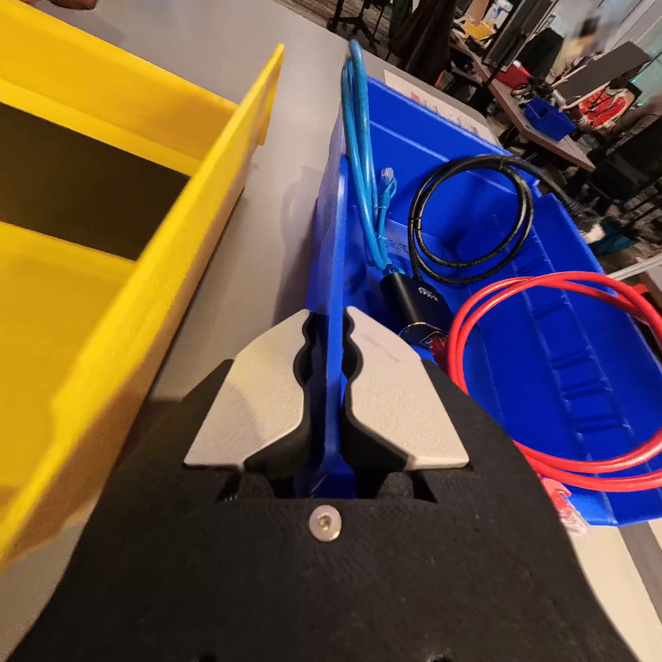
<question>What's the distance to the grey table seen at 279,222 from the camera position in cm? Return JSON.</question>
<answer>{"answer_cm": 25.4}</answer>
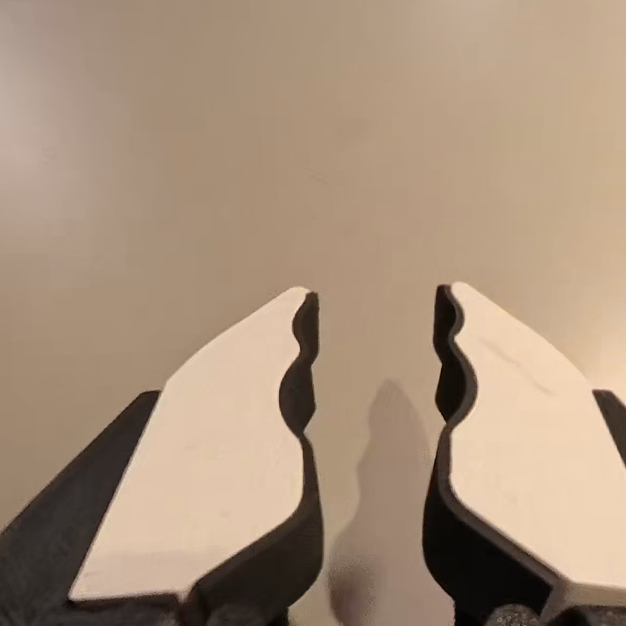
<question>What's the distance to the table seen at 366,103 from the camera position in cm? Return JSON.</question>
<answer>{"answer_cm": 28.1}</answer>
